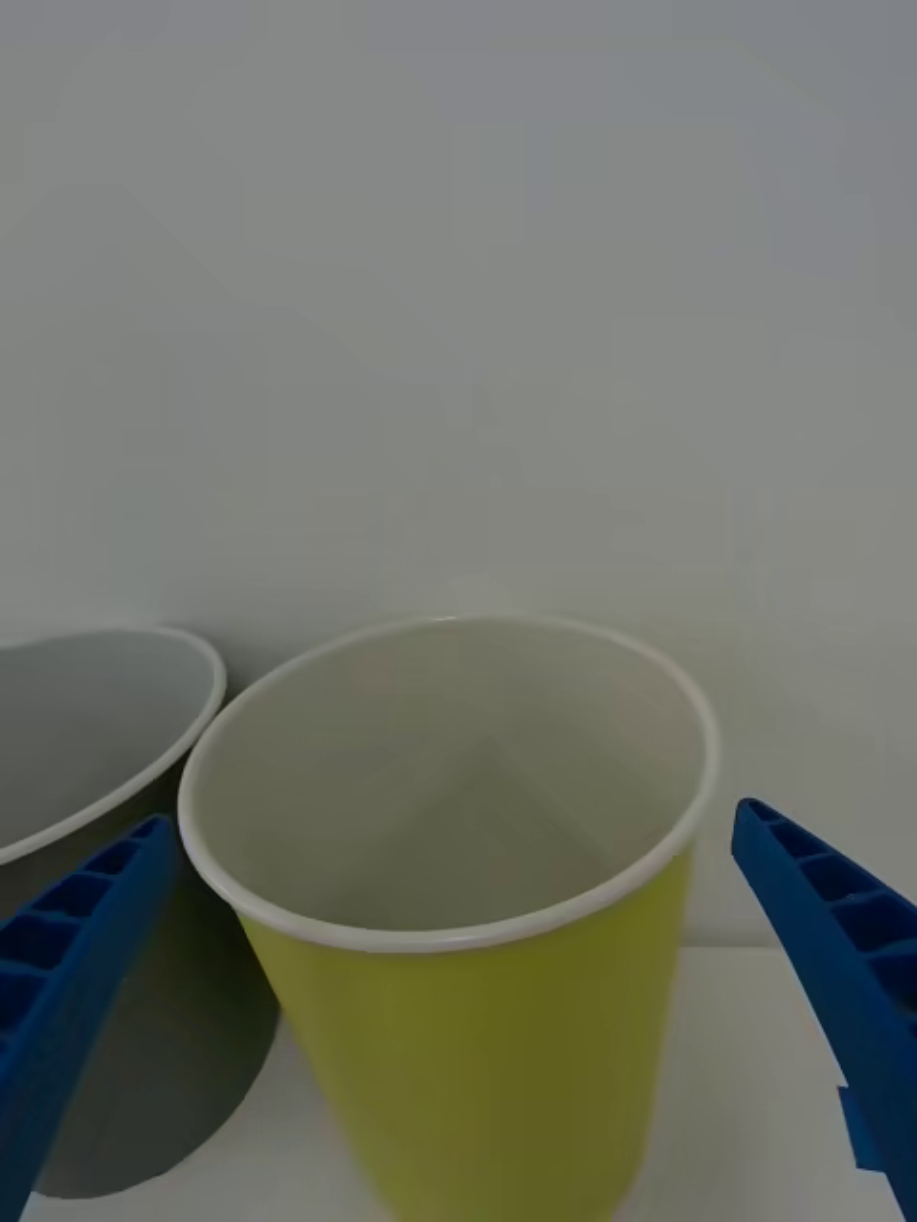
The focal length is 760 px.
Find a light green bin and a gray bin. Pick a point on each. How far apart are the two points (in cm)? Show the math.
Light green bin: pixel (480, 1070), depth ≈ 25.0 cm
Gray bin: pixel (182, 1041), depth ≈ 35.4 cm
Offset across the image ≈ 14.7 cm
Depth offset = 35.4 - 25.0 = 10.4 cm
Distance = √(offset across the image² + depth offset²) = √(14.7² + 10.4²) = 18.0 cm
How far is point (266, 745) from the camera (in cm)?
33.9
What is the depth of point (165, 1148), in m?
0.369
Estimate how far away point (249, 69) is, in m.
0.312
